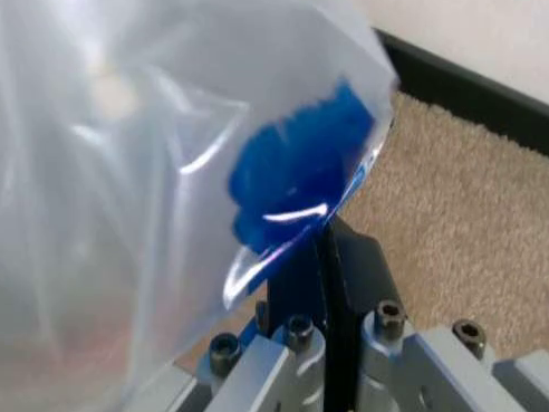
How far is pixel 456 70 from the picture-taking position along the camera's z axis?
15.53 inches

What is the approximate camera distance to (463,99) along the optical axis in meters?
0.412

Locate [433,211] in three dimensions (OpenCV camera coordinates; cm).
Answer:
(17.3, 0.5, 38.9)

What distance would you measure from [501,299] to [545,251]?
2.98 inches

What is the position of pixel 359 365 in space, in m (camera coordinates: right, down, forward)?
(0.022, 0.031, 0.091)

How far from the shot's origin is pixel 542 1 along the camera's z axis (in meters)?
0.325

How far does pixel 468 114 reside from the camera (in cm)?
42.4

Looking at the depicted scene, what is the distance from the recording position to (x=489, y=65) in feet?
1.257

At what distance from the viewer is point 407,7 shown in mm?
368

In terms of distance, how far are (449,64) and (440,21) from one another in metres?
0.042

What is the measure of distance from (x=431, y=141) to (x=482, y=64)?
77mm

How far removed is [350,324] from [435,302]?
0.988 feet

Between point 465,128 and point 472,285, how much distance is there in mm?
146

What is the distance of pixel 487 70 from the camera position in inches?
15.27

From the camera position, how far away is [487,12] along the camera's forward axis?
0.347 metres

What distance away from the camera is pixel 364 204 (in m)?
0.382

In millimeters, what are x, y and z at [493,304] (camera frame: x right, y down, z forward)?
(225, 75, 362)
